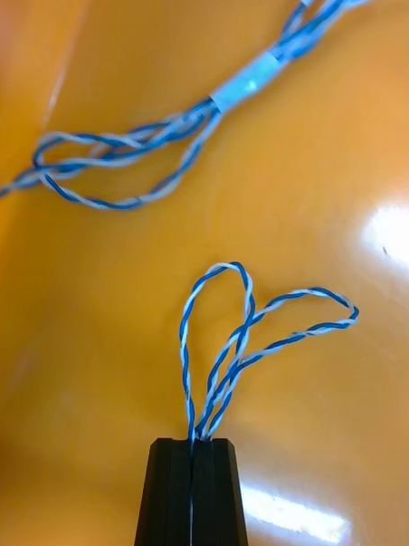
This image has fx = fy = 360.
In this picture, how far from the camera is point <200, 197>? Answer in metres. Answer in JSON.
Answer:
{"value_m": 0.099}
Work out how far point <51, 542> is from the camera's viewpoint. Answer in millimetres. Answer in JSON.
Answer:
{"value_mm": 123}
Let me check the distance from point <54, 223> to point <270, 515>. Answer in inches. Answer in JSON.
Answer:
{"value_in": 4.7}
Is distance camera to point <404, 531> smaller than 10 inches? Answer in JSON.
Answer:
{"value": true}
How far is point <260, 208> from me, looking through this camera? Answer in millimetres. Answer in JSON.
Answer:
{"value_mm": 100}
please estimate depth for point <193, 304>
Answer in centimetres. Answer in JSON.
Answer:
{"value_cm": 10.5}
